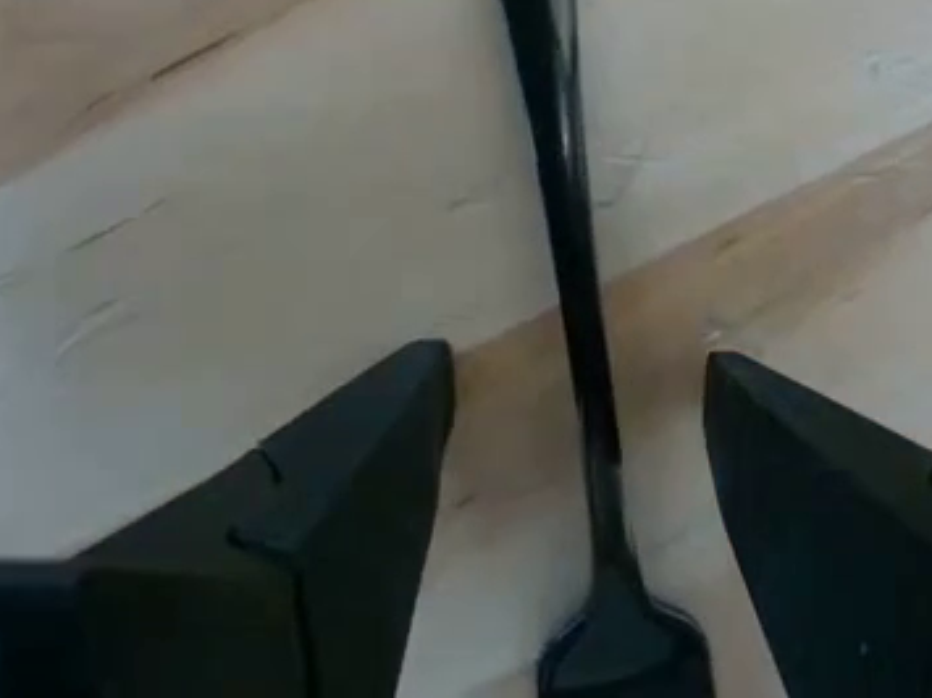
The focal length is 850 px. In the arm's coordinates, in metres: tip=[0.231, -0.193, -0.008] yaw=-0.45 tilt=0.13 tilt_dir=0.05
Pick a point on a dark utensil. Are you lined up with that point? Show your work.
Dark utensil: at (628, 652)
Spot straight below the gripper: (561, 383)
Error right in the image ≈ 0.005 m
Error up in the image ≈ -0.027 m
Image right, in the arm's axes = (cos(yaw), sin(yaw)) = (cos(-0.45), sin(-0.45)) = (0.900, -0.435)
Image up, in the arm's axes = (-sin(yaw), cos(yaw)) = (0.435, 0.900)
Move = error right * image right + error up * image up = 0.005 * (0.900, -0.435) + (-0.027) * (0.435, 0.900) = (-0.007, -0.026) m
New position = tip + move = (0.231, -0.193) + (-0.007, -0.026) = (0.224, -0.219) m
Distance to move = sqrt((-0.007)^2 + (-0.026)^2) = 0.027 m
Lined up (within 0.02 m)? 0.027 >= 0.02, so no
